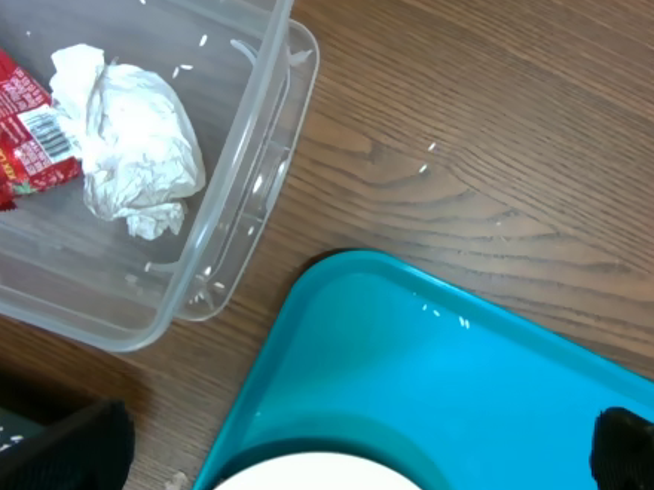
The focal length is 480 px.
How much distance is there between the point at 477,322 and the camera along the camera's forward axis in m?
0.30

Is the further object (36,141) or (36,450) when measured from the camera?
(36,141)

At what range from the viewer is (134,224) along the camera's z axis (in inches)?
11.03

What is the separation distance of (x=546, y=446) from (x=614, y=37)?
0.879 ft

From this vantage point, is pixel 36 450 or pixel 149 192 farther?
pixel 149 192

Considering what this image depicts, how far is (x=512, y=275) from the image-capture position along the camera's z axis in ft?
0.99

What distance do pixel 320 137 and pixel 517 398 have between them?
0.21 metres

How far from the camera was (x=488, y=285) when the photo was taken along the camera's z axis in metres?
0.30

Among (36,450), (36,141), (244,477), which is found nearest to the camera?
(36,450)

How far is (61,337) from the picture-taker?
0.31m

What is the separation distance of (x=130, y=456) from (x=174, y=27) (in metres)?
0.27

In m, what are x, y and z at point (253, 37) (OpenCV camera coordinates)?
(-0.043, -0.124, 0.294)

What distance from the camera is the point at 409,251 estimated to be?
30.3 centimetres

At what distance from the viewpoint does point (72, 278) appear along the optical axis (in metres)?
0.31

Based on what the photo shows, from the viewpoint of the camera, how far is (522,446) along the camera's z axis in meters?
0.30

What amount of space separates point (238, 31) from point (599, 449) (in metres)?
0.28

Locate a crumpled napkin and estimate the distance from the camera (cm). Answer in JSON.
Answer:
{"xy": [133, 128], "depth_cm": 26.3}

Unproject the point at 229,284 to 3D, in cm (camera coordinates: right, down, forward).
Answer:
(-6.0, 2.5, 30.5)

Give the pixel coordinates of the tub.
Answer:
(245,181)
